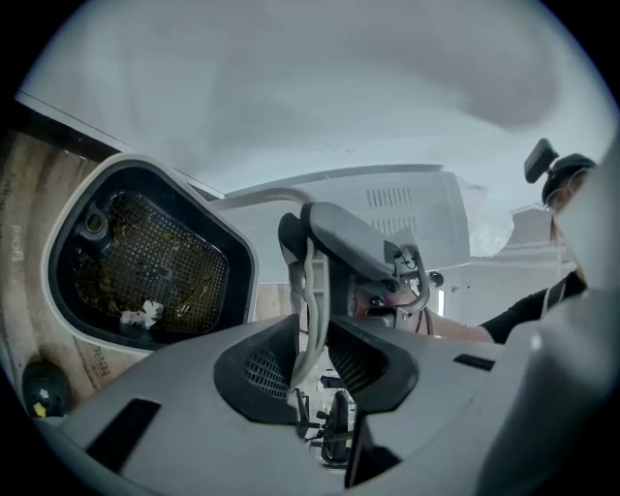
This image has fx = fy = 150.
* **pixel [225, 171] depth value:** 31.1 cm
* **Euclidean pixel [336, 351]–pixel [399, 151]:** 40.4 cm
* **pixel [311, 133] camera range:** 23.4 cm
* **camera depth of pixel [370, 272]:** 10.0 cm
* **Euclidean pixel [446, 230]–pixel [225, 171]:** 57.5 cm
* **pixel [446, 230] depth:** 29.2 cm
